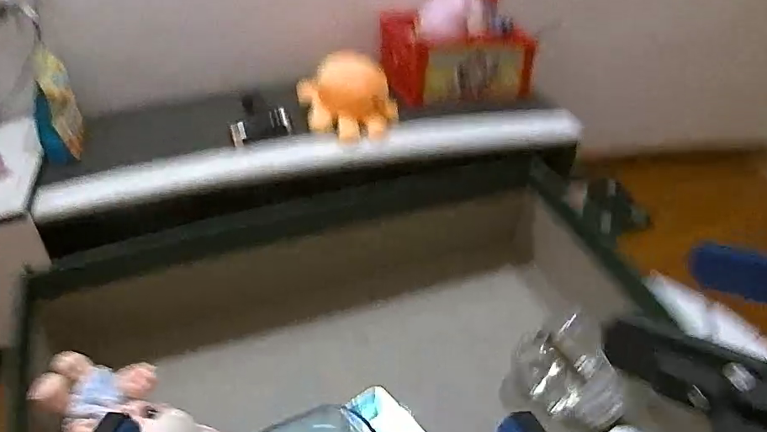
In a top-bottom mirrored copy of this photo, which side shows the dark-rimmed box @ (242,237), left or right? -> left
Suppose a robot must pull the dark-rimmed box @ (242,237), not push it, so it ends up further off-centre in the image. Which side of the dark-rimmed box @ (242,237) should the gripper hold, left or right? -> left
